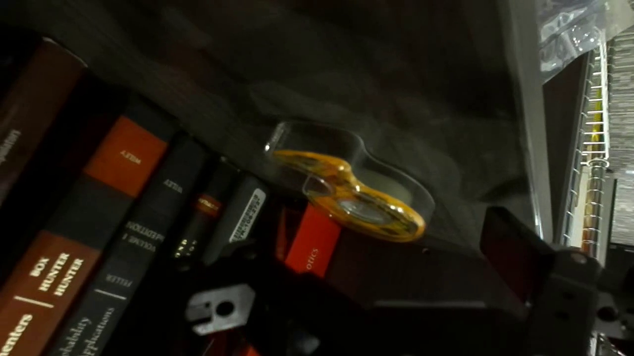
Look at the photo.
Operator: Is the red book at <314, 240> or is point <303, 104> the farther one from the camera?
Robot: the red book at <314, 240>
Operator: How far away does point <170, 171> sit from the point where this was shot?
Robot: about 22.3 centimeters
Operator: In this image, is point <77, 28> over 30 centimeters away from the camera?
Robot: no
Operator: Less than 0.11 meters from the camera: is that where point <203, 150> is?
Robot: no
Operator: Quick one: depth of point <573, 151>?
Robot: about 24.4 centimeters
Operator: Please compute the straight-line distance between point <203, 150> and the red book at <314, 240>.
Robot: about 10.2 centimeters
